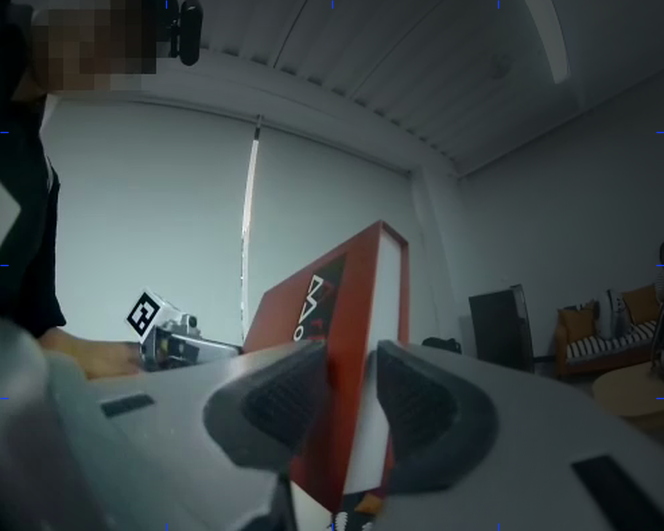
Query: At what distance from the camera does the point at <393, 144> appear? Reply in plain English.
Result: Around 1.79m.
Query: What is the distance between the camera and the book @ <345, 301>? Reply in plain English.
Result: About 0.13m from the camera.
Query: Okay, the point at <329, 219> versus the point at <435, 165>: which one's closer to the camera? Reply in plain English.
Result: The closer one is the point at <329, 219>.
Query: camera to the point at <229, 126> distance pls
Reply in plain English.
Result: Approximately 1.22m.
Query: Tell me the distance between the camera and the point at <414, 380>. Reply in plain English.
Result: 0.07m.
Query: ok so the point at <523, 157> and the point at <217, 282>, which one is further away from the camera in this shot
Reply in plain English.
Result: The farther one is the point at <523, 157>.
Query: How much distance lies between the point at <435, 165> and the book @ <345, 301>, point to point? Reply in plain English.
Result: Straight line: 2.75m.
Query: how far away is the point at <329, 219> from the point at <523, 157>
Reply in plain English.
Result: About 2.61m apart.
